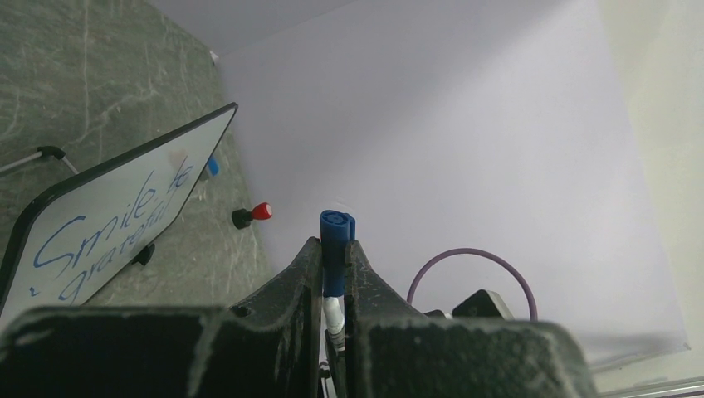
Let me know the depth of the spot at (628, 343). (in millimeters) 763 millimetres.
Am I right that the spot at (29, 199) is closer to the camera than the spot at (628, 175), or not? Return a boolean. True
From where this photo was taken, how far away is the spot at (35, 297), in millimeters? 245 millimetres.
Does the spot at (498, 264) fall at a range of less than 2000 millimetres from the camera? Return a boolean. True
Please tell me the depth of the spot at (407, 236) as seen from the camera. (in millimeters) 836 millimetres.
